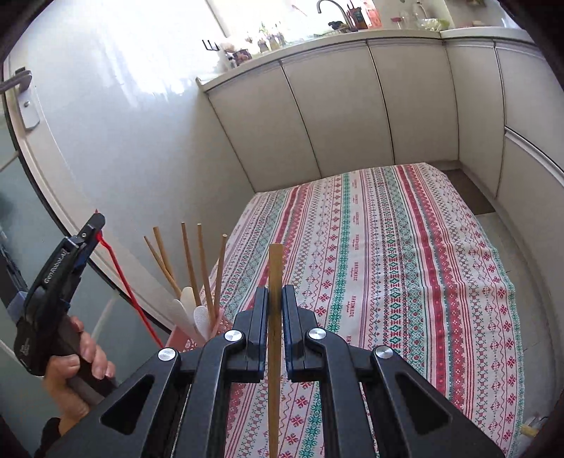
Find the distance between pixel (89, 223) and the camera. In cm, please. Maybe 16.8 cm.
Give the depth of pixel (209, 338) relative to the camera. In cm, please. 23.2 cm.
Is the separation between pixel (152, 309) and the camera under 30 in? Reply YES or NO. YES
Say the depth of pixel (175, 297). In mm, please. It's 546 mm away.
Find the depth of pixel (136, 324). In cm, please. About 38.8 cm from the camera.
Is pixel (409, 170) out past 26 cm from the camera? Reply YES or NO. YES
